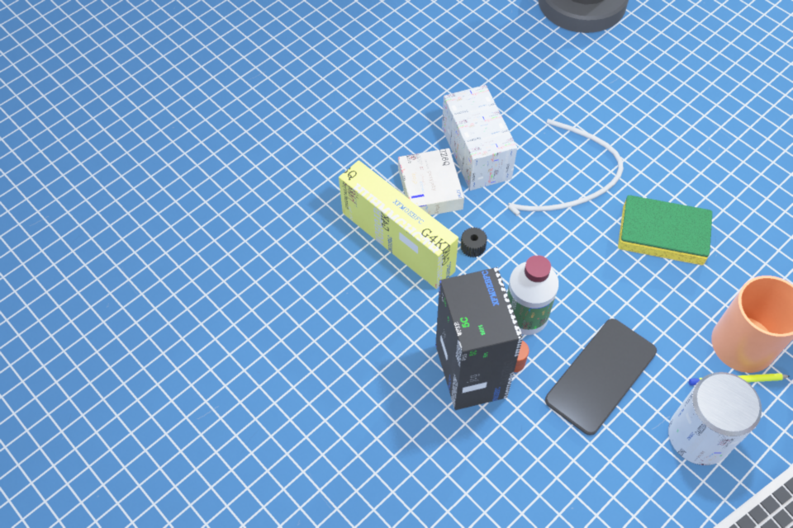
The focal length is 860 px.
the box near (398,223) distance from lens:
109 centimeters
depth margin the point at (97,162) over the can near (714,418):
32 centimeters
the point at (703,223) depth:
115 centimeters
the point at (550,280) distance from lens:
102 centimeters
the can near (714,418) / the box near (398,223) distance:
43 centimeters
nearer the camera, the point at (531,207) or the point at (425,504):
the point at (425,504)
